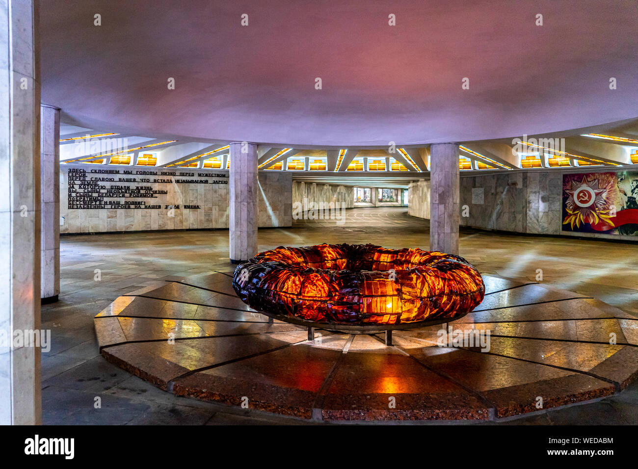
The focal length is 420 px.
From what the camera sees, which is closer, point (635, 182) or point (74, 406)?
point (74, 406)

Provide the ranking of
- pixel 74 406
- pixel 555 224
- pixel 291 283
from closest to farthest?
pixel 74 406, pixel 291 283, pixel 555 224

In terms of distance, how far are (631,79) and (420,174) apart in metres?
18.6

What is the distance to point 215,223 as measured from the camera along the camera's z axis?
28.0 metres

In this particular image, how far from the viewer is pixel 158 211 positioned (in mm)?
25797

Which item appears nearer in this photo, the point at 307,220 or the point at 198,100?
the point at 198,100

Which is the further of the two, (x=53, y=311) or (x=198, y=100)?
(x=198, y=100)

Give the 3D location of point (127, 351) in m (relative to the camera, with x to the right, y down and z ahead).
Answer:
(-2.40, 1.46, 5.29)

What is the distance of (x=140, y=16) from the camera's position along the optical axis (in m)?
5.57

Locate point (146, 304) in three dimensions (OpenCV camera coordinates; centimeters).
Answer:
(-305, 125, 747)

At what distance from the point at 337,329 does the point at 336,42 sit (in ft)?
14.0

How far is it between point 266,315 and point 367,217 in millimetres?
37023

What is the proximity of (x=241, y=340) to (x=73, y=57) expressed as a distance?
509 cm

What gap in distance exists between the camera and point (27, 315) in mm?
2705

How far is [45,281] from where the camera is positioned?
27.3 ft

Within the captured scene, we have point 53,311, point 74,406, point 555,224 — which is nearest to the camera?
point 74,406

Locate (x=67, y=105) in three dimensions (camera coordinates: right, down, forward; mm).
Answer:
(-5127, -2631, 8594)

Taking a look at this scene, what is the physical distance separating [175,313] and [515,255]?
13431 millimetres

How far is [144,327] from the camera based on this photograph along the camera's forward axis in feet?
20.6

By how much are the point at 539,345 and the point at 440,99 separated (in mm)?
5871

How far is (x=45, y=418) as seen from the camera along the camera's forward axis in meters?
3.78

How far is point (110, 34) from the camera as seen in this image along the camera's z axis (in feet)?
19.8

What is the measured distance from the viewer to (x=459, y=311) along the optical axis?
5605 mm
